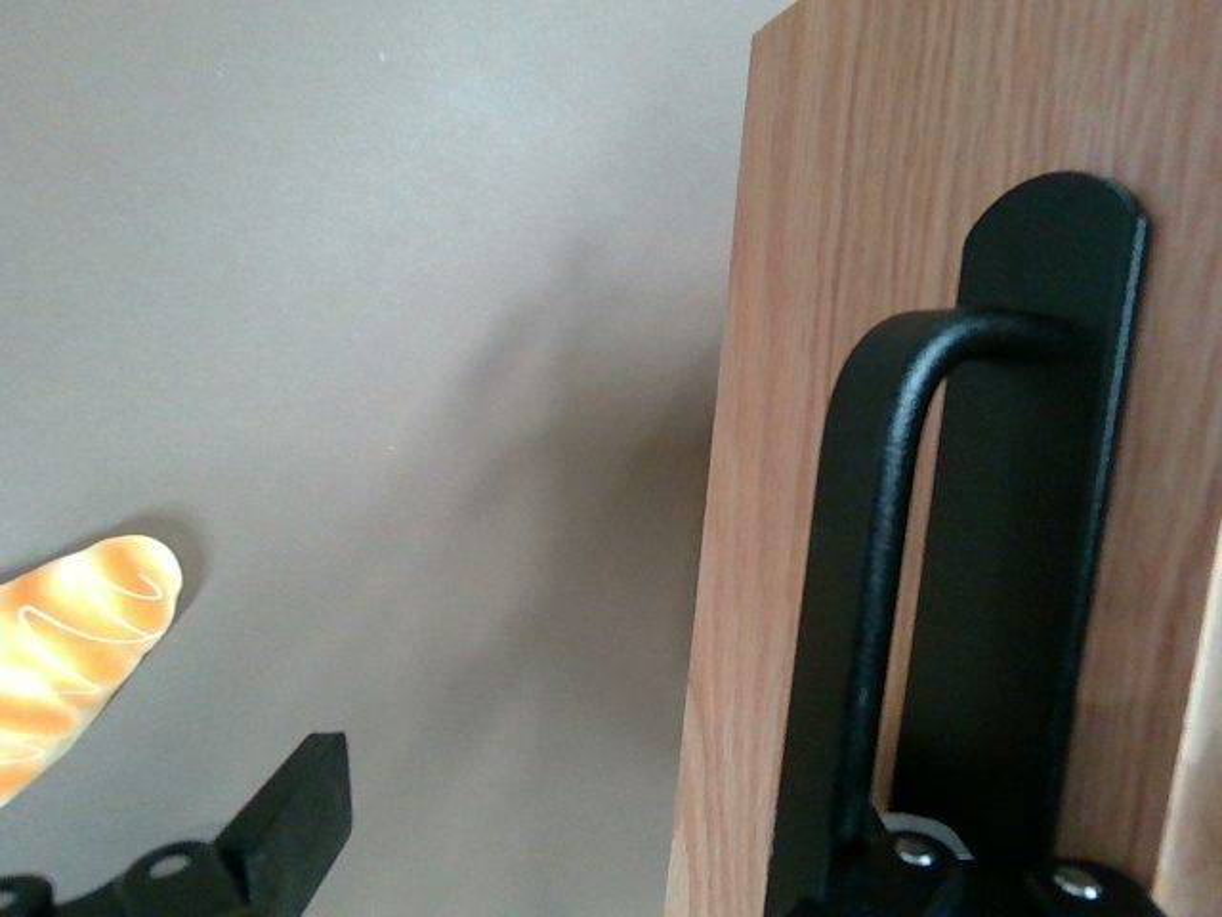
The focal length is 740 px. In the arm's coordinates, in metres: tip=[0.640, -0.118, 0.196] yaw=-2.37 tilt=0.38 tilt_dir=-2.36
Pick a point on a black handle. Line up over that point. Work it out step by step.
Black handle: pixel (869, 612)
Spot straight below the gripper: (431, 519)
Gap right in the picture ≈ 0.022 m
Gap up in the picture ≈ 0.043 m, ignoring height (the point only appears below the landing spot because of the viewpoint)
Picture right, in the arm's axes = (cos(yaw), sin(yaw)) = (cos(-2.37), sin(-2.37)) = (-0.717, -0.697)
Picture up, in the arm's axes = (-sin(yaw), cos(yaw)) = (0.697, -0.717)
Move = gap right · picture right + gap up · picture up = 0.022 · (-0.717, -0.697) + 0.043 · (0.697, -0.717) = (0.014, -0.046) m
Target = tip + move = (0.640, -0.118) + (0.014, -0.046) = (0.654, -0.164) m
Distance to move = √(0.014² + (-0.046)²) = 0.048 m
Lined up already (within 0.02 m)? 0.048 ≥ 0.02, so no
